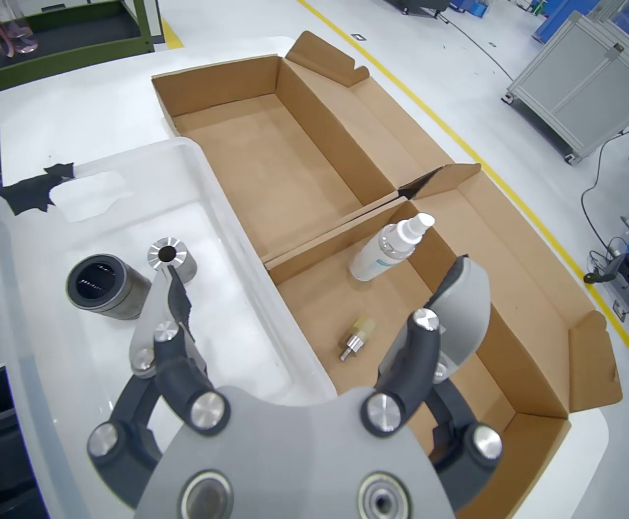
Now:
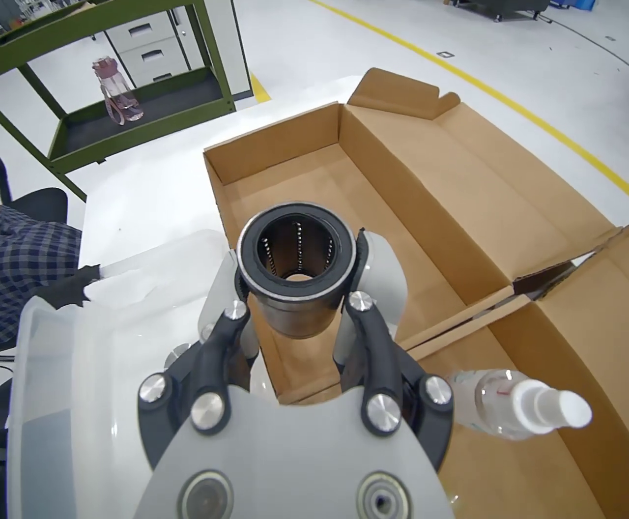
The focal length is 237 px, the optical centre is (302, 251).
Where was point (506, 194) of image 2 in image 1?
[398, 148]
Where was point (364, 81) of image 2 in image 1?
[299, 41]
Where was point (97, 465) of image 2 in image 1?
[72, 368]
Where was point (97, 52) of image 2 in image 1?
out of view
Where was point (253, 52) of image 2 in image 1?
out of view
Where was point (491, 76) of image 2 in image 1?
[395, 65]
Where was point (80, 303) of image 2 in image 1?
[44, 208]
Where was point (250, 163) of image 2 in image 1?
[195, 100]
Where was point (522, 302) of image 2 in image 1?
[402, 200]
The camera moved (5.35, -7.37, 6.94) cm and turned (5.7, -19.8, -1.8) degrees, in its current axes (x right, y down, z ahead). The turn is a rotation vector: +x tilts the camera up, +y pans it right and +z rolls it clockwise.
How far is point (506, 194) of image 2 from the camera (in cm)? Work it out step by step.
Same point in image 1: (398, 148)
Lens distortion: too large to triangulate
Depth by eye ≈ 30.1 cm
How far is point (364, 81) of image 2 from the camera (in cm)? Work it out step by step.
Same point in image 1: (299, 41)
Lens distortion: too large to triangulate
Depth by eye ≈ 31.9 cm
